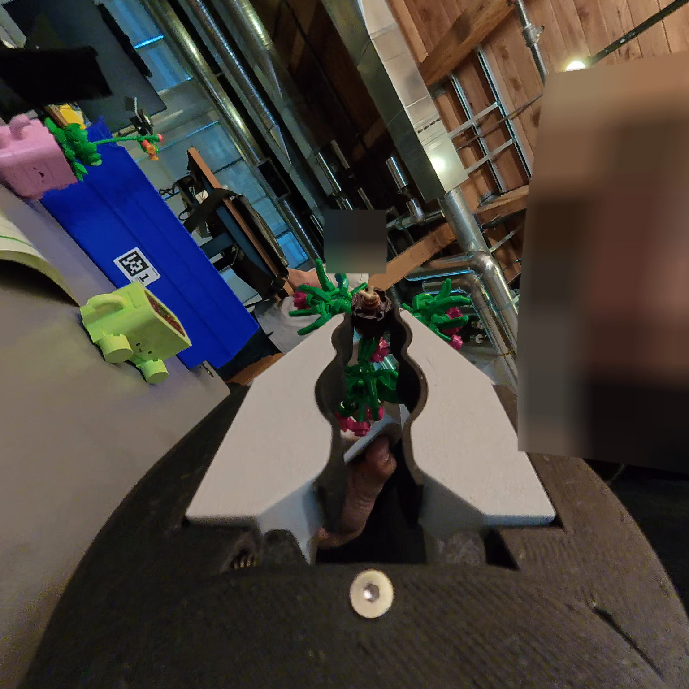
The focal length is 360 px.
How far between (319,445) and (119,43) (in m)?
6.925

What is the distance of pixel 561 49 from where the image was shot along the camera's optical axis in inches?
87.93

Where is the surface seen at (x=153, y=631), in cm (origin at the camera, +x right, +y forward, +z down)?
(-2.4, 4.8, 3.7)

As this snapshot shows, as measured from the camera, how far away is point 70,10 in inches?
191.35

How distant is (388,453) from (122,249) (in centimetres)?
39.5

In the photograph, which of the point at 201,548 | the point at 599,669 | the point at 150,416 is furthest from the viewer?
the point at 150,416

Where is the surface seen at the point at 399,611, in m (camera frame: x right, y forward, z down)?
(0.008, 0.048, 0.036)

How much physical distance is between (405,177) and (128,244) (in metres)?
3.004

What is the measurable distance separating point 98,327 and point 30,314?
0.050m

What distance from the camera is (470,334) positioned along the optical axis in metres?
3.949

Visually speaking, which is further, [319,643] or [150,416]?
[150,416]

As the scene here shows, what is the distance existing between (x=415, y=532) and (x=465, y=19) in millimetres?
3073

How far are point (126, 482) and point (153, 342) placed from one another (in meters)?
0.139

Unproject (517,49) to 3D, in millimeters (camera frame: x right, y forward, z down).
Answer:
(1254, 2494, -2100)

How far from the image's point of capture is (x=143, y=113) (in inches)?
131.18

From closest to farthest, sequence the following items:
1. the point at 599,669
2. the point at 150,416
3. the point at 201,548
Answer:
the point at 599,669 → the point at 201,548 → the point at 150,416

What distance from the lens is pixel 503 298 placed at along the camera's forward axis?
8.825ft

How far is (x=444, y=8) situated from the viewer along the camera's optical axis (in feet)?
8.959

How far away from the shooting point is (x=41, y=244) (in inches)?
12.26

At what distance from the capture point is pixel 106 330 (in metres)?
0.258

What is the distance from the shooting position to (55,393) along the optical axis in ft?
0.572
